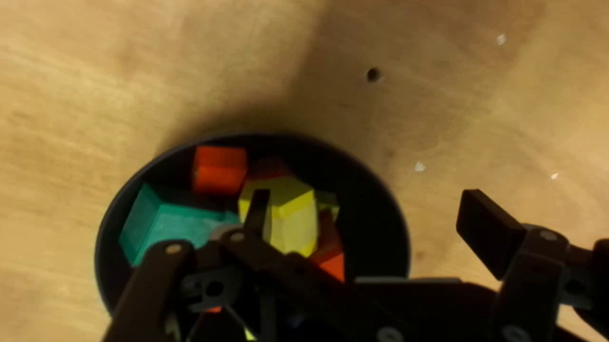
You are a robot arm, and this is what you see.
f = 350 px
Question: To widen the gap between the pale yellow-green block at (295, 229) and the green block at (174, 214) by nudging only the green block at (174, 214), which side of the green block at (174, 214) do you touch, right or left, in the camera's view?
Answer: right

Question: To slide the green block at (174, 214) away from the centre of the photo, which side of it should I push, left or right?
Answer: right

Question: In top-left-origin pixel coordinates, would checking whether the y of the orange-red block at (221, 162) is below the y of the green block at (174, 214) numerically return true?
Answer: yes

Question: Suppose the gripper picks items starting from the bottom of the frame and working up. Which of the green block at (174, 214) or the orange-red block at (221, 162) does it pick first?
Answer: the green block

